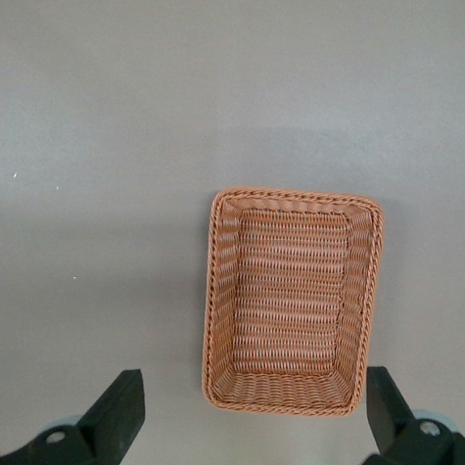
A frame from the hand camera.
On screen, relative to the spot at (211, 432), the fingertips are higher.
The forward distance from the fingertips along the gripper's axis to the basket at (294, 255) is 0.434 metres.
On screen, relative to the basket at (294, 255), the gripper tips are lower.
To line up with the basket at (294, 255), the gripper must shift right.
